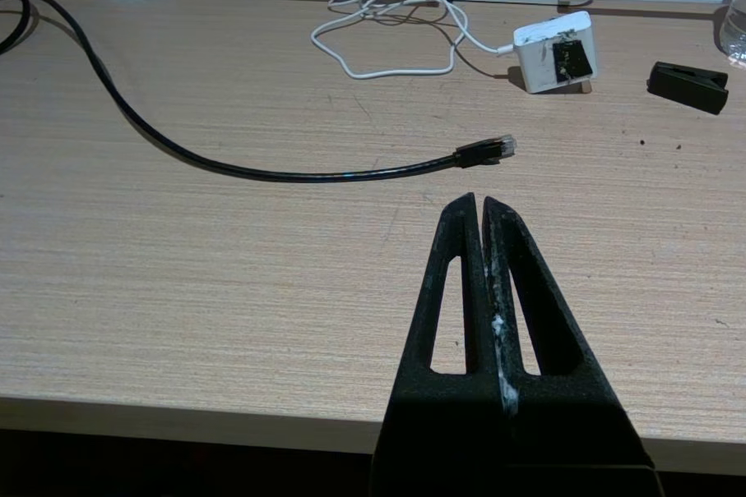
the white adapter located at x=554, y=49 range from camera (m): 0.422
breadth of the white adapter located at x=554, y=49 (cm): 5.9
